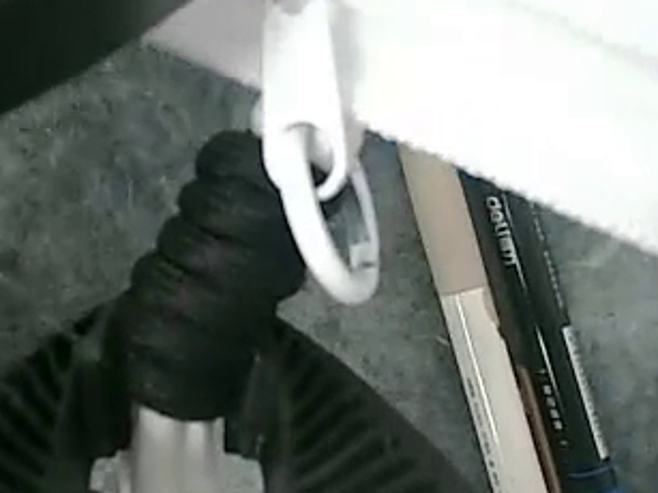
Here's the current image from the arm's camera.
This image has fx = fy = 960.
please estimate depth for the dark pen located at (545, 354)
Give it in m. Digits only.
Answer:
0.208
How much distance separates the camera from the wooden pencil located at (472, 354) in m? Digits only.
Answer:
0.205
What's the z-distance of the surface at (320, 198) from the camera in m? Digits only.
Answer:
0.115
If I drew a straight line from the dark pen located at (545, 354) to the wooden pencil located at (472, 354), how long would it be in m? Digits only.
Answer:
0.016
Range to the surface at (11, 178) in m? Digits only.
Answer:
0.202
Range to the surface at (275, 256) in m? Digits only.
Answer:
0.117
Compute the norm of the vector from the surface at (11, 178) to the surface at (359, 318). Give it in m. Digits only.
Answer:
0.080
